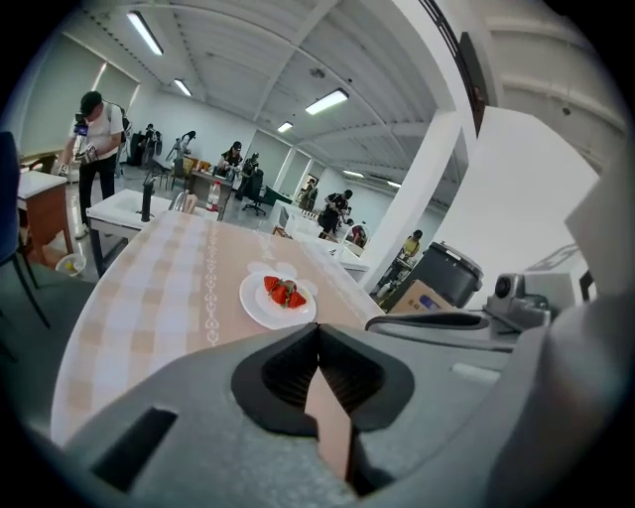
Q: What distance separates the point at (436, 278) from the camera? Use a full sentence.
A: The depth of the point at (436, 278) is 1.089 m.
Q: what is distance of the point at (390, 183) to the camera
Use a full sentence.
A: From the viewpoint of this photo, the point at (390, 183) is 4.354 m away.
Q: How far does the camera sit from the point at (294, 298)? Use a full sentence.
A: The point at (294, 298) sits 0.276 m from the camera.
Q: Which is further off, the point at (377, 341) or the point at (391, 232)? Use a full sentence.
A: Checking the point at (377, 341) against the point at (391, 232), the farther from the camera turns out to be the point at (391, 232).
